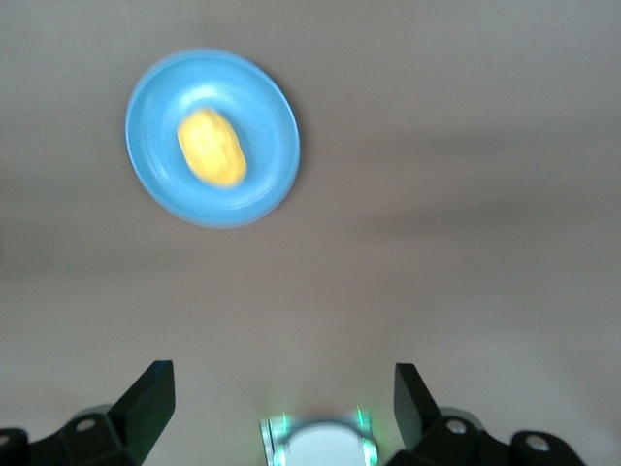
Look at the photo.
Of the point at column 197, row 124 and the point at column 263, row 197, the point at column 263, row 197 is lower.
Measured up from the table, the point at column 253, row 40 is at 0 centimeters.
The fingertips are 34 centimeters off the table.
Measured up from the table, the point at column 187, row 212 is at 2 centimeters.
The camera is 47 centimeters above the table.
